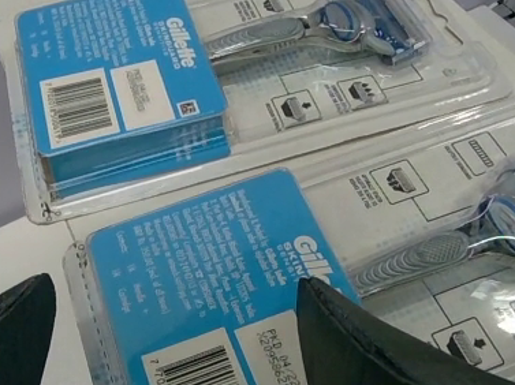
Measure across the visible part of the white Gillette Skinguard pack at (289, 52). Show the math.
True size ~ 19.2 cm
Edge pixels: (12, 122), (446, 13)
Size in pixels = sqrt((446 - 12)**2 + (122 - 13)**2) = 447 px
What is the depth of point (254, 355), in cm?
14.8
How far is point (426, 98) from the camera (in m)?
0.212
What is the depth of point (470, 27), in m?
0.236
